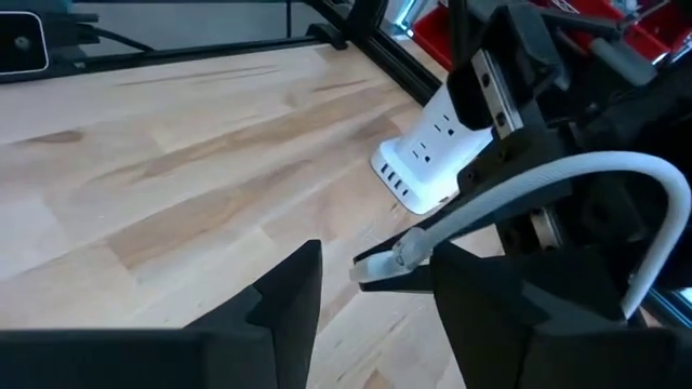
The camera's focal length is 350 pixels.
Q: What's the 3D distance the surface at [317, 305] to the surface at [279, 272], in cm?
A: ~1.9 centimeters
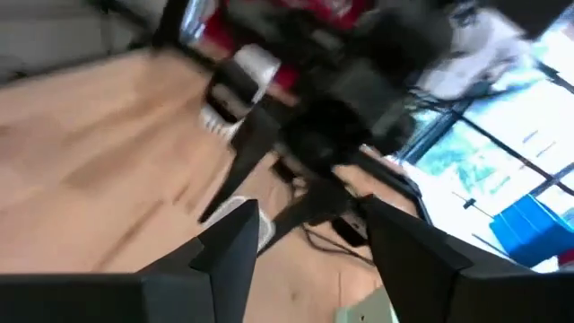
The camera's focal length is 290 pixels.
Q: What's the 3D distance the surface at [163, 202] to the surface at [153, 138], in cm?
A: ~11.7 centimeters
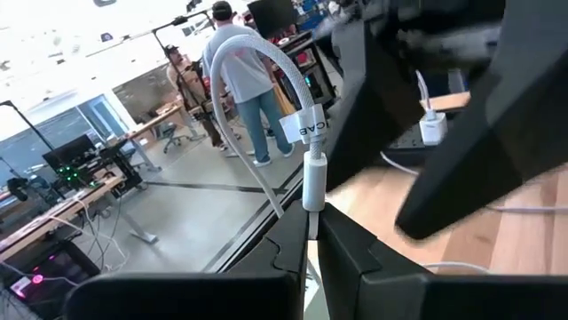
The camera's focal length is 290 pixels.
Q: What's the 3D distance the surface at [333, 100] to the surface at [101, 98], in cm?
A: ~326.8 centimeters
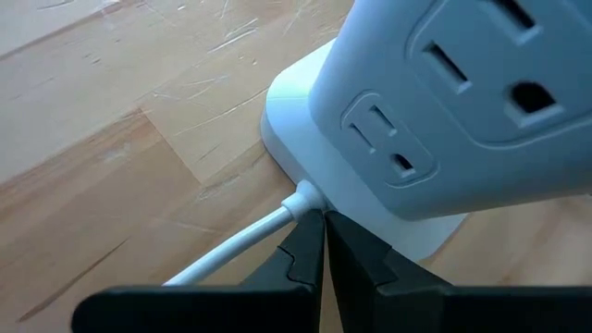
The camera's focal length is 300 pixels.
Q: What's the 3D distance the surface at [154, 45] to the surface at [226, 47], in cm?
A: ~3.0 centimeters
